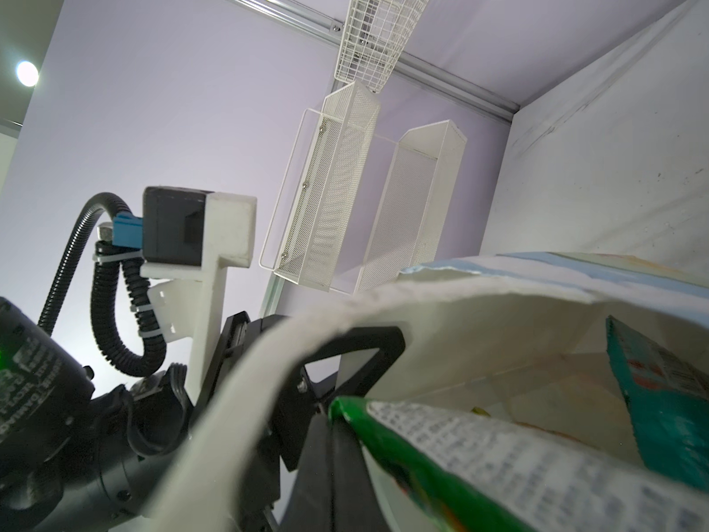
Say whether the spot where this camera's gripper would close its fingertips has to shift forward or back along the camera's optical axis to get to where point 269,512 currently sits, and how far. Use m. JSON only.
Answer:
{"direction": "forward", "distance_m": 0.035}

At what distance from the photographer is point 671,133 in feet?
1.23

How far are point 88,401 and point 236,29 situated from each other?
692mm

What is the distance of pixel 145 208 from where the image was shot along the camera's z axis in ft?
0.39

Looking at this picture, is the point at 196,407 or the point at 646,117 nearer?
the point at 196,407

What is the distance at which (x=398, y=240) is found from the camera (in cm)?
63.7

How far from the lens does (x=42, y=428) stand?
116 millimetres

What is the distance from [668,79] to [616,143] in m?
0.08

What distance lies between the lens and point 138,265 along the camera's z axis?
5.34 inches

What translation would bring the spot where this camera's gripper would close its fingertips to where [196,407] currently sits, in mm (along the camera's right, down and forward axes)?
(-66, 15, 43)

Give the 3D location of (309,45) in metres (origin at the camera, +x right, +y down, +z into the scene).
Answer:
(-0.098, -0.439, 0.615)

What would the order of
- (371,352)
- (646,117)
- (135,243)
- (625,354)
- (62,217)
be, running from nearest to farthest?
1. (135,243)
2. (371,352)
3. (625,354)
4. (646,117)
5. (62,217)

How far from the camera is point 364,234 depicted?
645mm

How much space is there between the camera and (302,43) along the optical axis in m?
0.61

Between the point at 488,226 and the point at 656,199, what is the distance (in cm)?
29.5

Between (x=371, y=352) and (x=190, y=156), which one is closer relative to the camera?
(x=371, y=352)

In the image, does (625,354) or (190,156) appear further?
(190,156)

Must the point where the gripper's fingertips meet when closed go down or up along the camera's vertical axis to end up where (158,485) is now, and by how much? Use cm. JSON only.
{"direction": "down", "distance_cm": 4.9}

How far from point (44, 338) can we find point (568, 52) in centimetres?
76.2

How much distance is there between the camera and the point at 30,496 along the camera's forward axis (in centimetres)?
11.9

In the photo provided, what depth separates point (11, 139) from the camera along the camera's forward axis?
0.64 meters

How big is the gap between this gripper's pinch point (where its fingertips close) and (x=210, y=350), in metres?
0.08

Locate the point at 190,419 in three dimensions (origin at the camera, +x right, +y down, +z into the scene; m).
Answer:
(-0.080, 0.069, 0.139)

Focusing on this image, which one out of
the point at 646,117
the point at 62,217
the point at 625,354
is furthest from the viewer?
the point at 62,217

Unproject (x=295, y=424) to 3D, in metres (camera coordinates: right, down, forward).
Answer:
(-0.031, 0.075, 0.151)

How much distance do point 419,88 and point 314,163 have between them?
0.30 metres

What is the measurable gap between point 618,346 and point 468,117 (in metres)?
0.62
